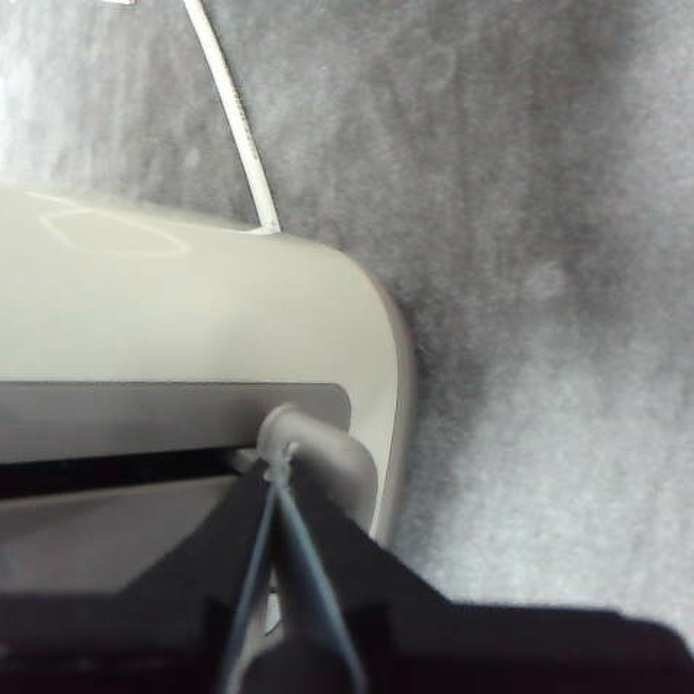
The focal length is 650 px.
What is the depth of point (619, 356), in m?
0.162
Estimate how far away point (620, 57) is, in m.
0.162
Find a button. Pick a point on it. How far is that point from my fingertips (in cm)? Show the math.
Where the fingertips would meet: at (289, 470), depth: about 13.4 cm
Button: at (308, 447), depth: about 13.8 cm
Forward = object depth - fingertip depth = 13.8 - 13.4 = 0.4 cm
Right of the fingertips: about 0.4 cm
Down from the fingertips: about -0.4 cm
Distance = sqrt(forward^2 + right^2 + down^2) = sqrt(0.4^2 + 0.4^2 + (-0.4)^2) = 0.7 cm
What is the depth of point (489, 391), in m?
0.187
